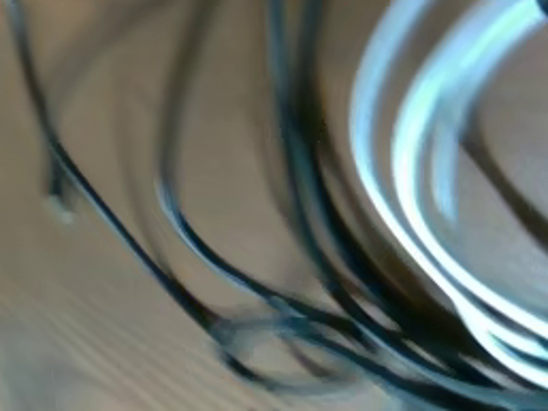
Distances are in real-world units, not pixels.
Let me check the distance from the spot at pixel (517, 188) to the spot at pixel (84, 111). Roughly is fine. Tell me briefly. Looks like 0.19 meters.
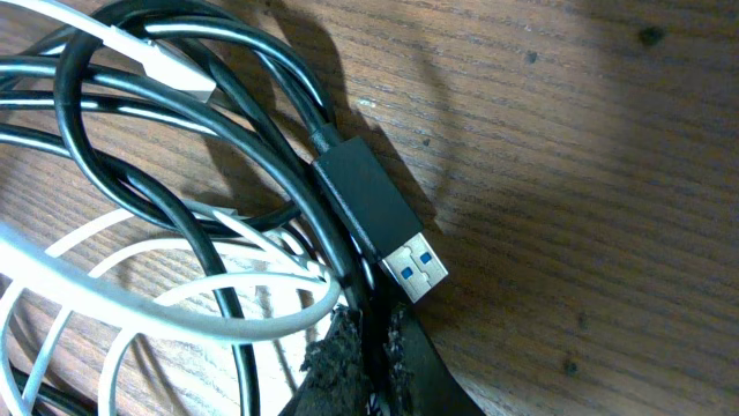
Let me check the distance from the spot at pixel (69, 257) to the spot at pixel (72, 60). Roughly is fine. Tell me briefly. Looks like 0.07 meters.
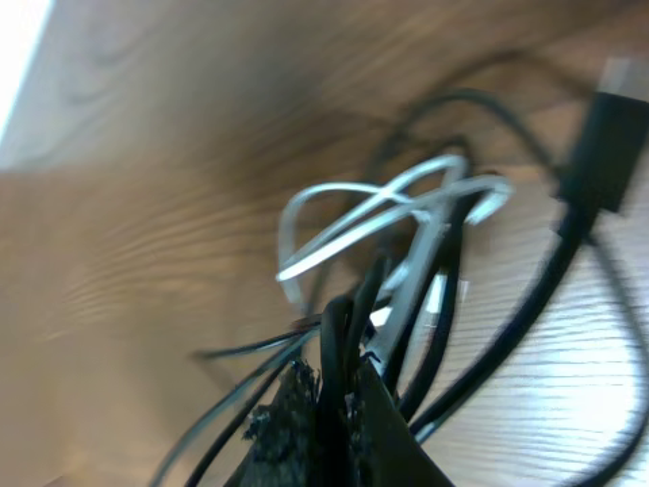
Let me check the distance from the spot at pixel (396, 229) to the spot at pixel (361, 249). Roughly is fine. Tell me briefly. Looks like 0.03 meters.
